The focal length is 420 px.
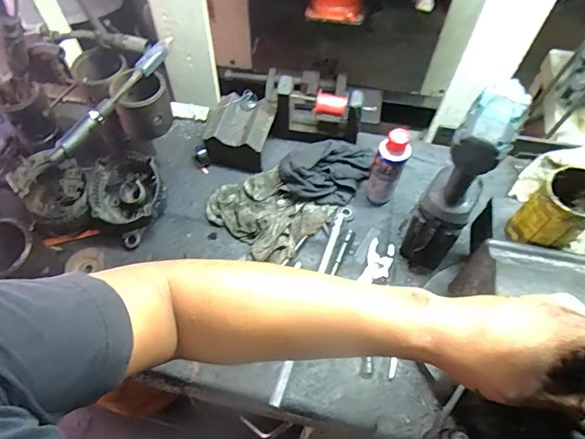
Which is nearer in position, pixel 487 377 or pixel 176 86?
pixel 487 377

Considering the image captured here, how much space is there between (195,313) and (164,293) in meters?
0.032

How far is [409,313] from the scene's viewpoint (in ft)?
1.100

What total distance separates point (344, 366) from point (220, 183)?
41.0 centimetres

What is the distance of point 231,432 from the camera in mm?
1286

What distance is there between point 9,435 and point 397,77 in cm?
226.8

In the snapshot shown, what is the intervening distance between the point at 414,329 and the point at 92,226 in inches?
25.46

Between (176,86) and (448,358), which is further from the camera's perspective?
(176,86)

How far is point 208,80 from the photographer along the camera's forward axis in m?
1.056

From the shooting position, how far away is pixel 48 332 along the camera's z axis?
0.845ft

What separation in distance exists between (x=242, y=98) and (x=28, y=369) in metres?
0.697

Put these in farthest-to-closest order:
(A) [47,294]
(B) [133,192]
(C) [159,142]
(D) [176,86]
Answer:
(D) [176,86], (C) [159,142], (B) [133,192], (A) [47,294]

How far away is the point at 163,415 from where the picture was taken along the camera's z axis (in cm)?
124.5

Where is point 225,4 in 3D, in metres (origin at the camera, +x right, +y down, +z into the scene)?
(-0.187, -0.587, 1.164)

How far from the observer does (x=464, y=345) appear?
0.307 metres

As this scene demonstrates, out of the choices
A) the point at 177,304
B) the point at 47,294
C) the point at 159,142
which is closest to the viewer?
the point at 47,294

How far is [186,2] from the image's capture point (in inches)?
34.19

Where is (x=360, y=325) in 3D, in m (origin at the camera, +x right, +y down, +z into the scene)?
(0.053, 0.084, 0.336)

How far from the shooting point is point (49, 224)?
2.376ft

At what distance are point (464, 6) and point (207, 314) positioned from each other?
105.8 centimetres

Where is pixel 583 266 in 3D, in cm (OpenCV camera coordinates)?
(37.0, 6.1, 56.7)

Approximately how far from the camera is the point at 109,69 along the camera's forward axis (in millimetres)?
710

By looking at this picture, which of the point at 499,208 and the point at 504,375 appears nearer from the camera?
the point at 504,375
